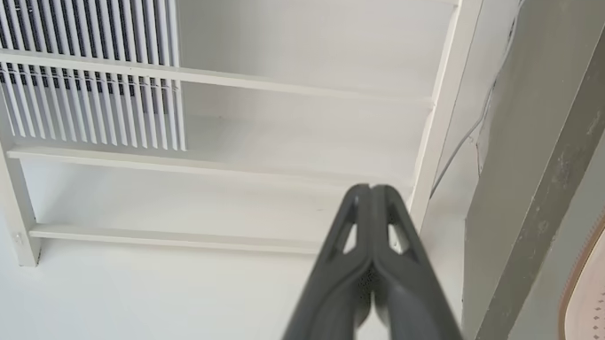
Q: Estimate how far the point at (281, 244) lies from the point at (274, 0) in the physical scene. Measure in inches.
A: 22.0 inches.
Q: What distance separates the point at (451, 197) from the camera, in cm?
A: 109.4 centimetres.
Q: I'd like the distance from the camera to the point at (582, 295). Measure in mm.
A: 516 millimetres.
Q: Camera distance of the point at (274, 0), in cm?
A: 97.4 centimetres.
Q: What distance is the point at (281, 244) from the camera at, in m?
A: 1.039 metres.
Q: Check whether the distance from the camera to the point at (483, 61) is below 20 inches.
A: Nope.
